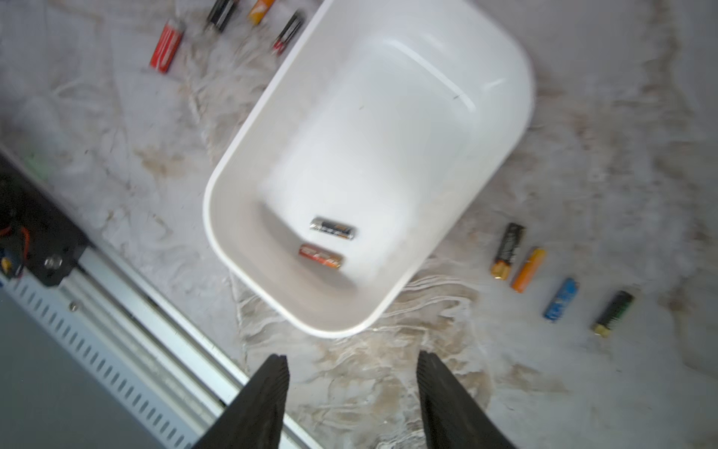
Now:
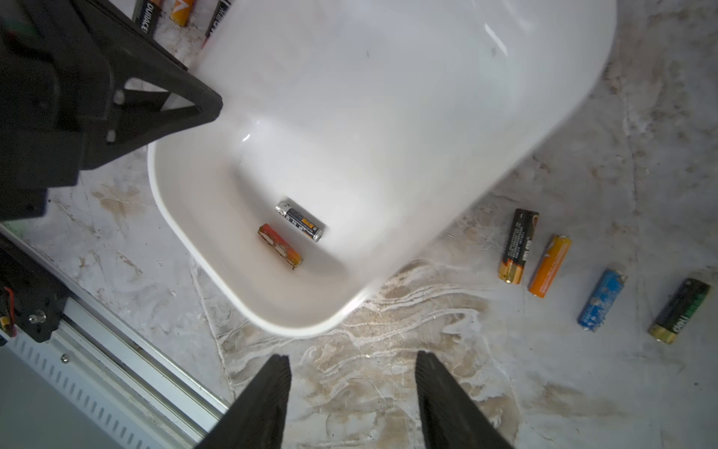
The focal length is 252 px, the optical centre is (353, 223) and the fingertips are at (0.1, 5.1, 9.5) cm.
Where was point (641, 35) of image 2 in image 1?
[607, 113]
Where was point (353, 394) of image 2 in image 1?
[357, 362]
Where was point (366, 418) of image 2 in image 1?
[366, 384]
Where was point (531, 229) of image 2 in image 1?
[519, 239]
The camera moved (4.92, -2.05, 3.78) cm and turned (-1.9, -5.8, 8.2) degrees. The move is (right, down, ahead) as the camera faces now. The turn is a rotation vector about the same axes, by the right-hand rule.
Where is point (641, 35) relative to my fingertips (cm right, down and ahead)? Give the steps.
In image 1: (607, 113)
Lens distortion: small, but non-square pixels can throw off triangulation
Depth ≈ 15.9 cm
Right of the camera ≈ 18.3 cm
Down from the camera ≈ -11.1 cm
From the fingertips = (right, down, depth) − fingertips = (18.3, -11.1, 15.9) − (0.1, 5.1, 9.5) = (18.2, -16.2, 6.4) cm
If I closed now, would that point be between the fingertips? no
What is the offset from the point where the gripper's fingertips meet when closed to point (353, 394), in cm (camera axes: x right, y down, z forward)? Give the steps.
In image 1: (357, 362)
Lens distortion: small
With the camera's turn undone = (357, 362) rotated by (1.9, 5.8, -8.2) degrees = (401, 349)
Parallax in x = 401 − 353 = 48 px
Pixels from centre = 401 − 353 = 48 px
Depth = (focal length × move right − pixels from centre × move ahead) / parallax = (252 × 4.92 − 48 × 3.78) / 48 = (1239.84 − 181.44) / 48 = 1058.4 / 48 = 22.1 cm
Right of the camera ≈ 0.0 cm
Down from the camera ≈ 14.0 cm
From the fingertips = (right, down, depth) − fingertips = (0.0, 14.0, 22.1) − (0.1, 5.1, 9.5) = (-0.1, 8.9, 12.6) cm
If I closed now, would that point be between the fingertips? no
